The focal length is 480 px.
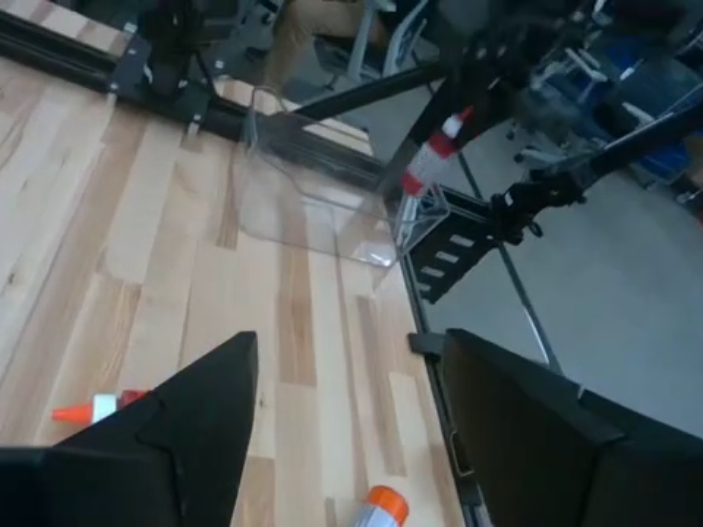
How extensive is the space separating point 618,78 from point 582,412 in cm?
462.3

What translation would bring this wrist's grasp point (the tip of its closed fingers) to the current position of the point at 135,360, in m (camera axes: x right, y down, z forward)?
(-0.181, 0.061, 0.269)

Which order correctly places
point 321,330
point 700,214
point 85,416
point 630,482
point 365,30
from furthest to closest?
point 700,214
point 365,30
point 321,330
point 85,416
point 630,482

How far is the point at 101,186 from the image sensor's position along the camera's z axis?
0.49m

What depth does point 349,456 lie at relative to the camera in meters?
0.42

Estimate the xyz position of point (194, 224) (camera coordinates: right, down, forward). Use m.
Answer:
(-0.176, -0.043, 0.517)

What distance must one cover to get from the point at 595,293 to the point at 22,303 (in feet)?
10.76

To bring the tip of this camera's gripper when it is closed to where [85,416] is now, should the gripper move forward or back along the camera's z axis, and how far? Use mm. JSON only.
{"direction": "forward", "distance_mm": 200}

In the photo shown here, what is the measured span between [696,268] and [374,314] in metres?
4.89

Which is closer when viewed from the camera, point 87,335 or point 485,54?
point 87,335

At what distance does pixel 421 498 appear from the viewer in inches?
17.00

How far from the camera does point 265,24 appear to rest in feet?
9.71

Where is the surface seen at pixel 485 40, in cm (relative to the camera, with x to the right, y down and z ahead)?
(11.8, -19.9, 43.3)

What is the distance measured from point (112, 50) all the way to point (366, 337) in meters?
0.55

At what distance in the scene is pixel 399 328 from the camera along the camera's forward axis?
574 mm

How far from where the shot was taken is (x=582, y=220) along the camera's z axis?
3902mm

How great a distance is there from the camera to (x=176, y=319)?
425 mm

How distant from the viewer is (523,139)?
458.3 cm

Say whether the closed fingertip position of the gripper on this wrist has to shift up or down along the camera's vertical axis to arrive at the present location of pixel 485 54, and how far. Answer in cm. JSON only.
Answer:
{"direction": "up", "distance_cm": 21.0}

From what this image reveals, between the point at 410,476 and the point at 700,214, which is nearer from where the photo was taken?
the point at 410,476

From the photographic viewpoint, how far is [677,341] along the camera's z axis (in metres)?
3.20

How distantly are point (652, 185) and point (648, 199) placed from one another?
0.876 feet

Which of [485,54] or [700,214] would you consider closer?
[485,54]

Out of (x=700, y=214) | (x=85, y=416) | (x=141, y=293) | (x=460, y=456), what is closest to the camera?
(x=85, y=416)

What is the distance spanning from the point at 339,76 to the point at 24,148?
1.97m

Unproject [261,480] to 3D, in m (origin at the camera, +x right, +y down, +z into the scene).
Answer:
(-0.072, 0.172, 0.367)

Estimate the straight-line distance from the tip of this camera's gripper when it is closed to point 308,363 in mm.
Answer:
371
